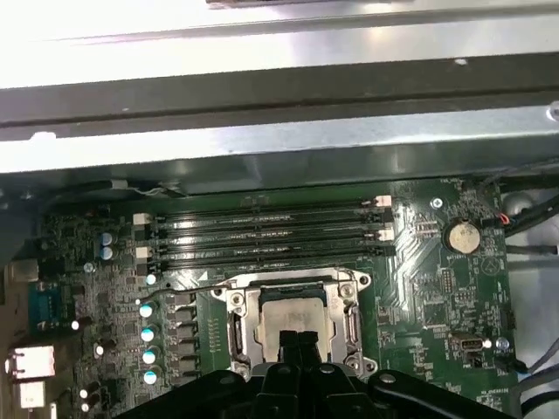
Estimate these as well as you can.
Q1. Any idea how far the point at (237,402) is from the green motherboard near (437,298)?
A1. 16.6cm.

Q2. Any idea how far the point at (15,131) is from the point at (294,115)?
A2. 6.2cm.

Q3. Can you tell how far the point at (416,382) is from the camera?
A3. 10.3cm.

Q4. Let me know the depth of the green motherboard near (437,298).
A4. 22.4cm.

